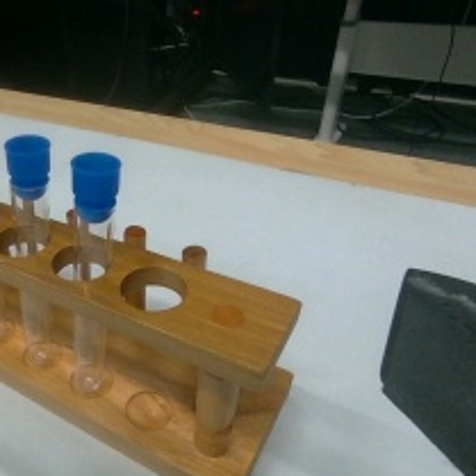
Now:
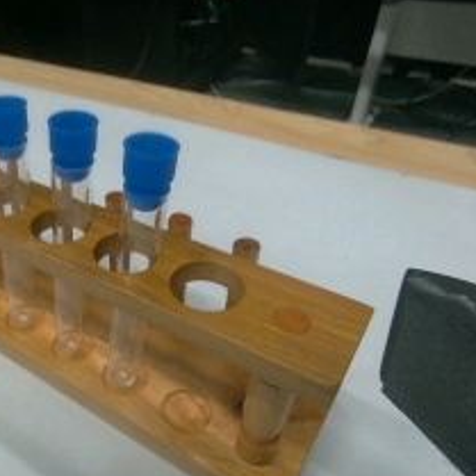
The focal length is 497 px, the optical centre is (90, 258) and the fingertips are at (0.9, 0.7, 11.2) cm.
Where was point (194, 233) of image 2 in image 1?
[149, 244]
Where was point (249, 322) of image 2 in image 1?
[190, 319]
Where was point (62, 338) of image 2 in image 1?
[32, 348]
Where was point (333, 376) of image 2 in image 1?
[262, 362]
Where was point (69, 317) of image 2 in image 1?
[37, 328]
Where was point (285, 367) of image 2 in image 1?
[221, 356]
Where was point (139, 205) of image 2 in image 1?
[89, 217]
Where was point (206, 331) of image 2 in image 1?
[151, 328]
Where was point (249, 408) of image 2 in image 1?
[200, 402]
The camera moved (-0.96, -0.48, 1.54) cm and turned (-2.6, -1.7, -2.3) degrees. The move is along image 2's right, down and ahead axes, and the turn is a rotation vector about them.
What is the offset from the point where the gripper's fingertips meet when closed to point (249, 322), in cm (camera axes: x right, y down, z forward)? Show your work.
Match in image 1: (190, 319)
Lens distortion: small
With the camera's turn undone = (190, 319) rotated by (2.6, 1.7, 2.3) degrees = (203, 301)
Shift in x = 203 − 249 = -46 px
Pixels from centre = 203 − 90 = 113 px
Depth = (focal length × move right − pixels from centre × move ahead) ÷ shift = (497 × (-0.96) − 113 × 1.54) ÷ (-46) = (-477.12 − 174.02) ÷ (-46) = -651.14 ÷ (-46) = 14.2 cm
Right of the camera = (x − centre x) × depth ÷ focal length = (249 − 90) × 14.2 ÷ 497 = 4.5 cm
Down from the camera = (y − centre y) × depth ÷ focal length = (322 − 258) × 14.2 ÷ 497 = 1.8 cm
Offset = (right, down, depth) − fingertips = (4.5, 1.8, 14.2) − (0.9, 0.7, 11.2) = (3.6, 1.1, 3.0) cm
Between the fingers? no
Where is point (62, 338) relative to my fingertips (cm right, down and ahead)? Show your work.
Match in image 1: (32, 348)
Lens distortion: small
With the camera's turn undone = (32, 348) rotated by (2.6, 1.7, 2.3) degrees = (44, 323)
Shift in x = 44 − 62 = -18 px
Pixels from centre = 44 − 90 = -46 px
Depth = (focal length × move right − pixels from centre × move ahead) ÷ shift = (497 × (-0.96) − (-46) × 1.54) ÷ (-18) = (-477.12 − (-70.84)) ÷ (-18) = -406.28 ÷ (-18) = 22.6 cm
Right of the camera = (x − centre x) × depth ÷ focal length = (62 − 90) × 22.6 ÷ 497 = -1.3 cm
Down from the camera = (y − centre y) × depth ÷ focal length = (338 − 258) × 22.6 ÷ 497 = 3.6 cm
Offset = (right, down, depth) − fingertips = (-1.3, 3.6, 22.6) − (0.9, 0.7, 11.2) = (-2.2, 2.9, 11.4) cm
Between the fingers? no
